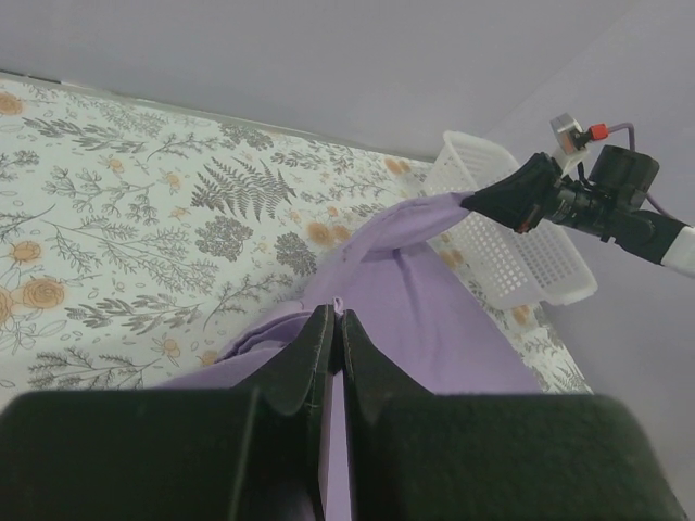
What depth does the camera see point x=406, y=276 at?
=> About 62.7 centimeters from the camera.
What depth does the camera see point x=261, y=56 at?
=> About 54.2 centimeters from the camera.
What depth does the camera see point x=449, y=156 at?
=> About 72.8 centimeters from the camera.
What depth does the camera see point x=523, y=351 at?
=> About 71.5 centimeters from the camera.
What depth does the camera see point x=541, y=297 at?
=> About 65.5 centimeters from the camera.
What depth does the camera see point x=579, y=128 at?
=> About 52.9 centimeters from the camera.
